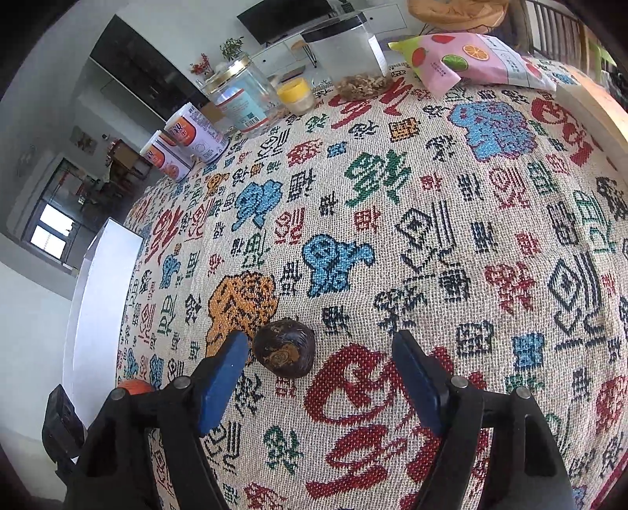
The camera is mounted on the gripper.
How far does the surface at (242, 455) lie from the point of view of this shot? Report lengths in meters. 0.149 meters
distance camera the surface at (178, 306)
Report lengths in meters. 0.259 meters
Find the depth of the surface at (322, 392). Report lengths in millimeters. 146 millimeters
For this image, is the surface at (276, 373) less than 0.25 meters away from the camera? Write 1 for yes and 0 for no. 1
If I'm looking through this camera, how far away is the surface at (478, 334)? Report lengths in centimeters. 11.4 centimeters
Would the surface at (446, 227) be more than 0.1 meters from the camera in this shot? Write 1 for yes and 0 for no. 1
